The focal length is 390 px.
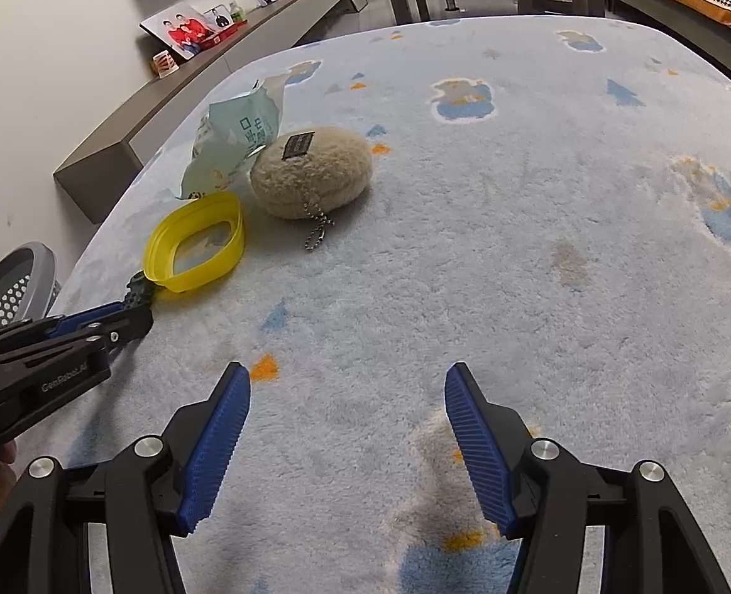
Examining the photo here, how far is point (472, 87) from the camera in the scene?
0.297 meters

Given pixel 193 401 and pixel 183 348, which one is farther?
pixel 183 348

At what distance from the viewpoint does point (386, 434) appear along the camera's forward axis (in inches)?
5.63

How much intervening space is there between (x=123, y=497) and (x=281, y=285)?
0.154m

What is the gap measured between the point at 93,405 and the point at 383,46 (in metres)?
0.485

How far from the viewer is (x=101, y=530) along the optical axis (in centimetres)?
13.3

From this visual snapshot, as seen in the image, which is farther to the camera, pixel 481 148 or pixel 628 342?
pixel 481 148

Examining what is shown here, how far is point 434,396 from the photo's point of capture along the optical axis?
0.486 ft

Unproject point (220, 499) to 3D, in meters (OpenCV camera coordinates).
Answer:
(-0.059, 0.086, 0.138)

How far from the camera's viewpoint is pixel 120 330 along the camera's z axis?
0.182 metres

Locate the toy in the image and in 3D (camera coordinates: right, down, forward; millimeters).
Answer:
(136, 294), at (-145, -1, 216)

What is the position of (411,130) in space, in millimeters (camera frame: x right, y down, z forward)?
(35, -125, 270)

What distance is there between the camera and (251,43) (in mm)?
1138

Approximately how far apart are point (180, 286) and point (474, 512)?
0.198 meters

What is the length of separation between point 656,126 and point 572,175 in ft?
0.379

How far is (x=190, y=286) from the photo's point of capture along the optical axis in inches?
8.51

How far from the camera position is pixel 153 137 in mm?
757
